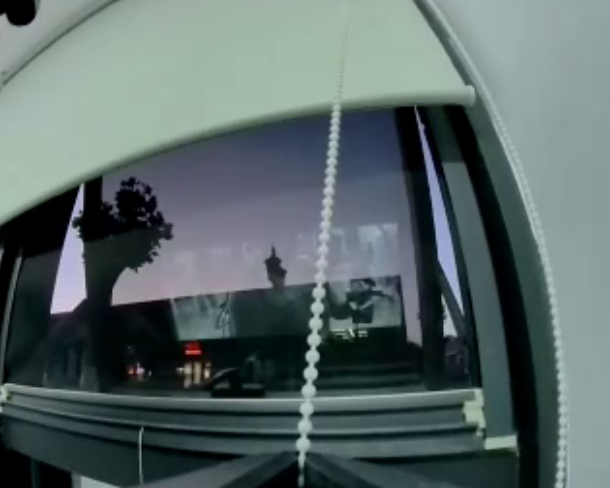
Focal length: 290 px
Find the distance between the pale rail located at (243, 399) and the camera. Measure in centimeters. 28.4 centimeters.
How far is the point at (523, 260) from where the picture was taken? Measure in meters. 0.244 meters.
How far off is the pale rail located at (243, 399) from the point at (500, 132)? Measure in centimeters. 42.4 centimeters.
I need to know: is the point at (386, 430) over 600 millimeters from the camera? No.
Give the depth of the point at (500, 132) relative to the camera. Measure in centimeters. 30.4 centimeters.
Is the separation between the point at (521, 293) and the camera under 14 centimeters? No.
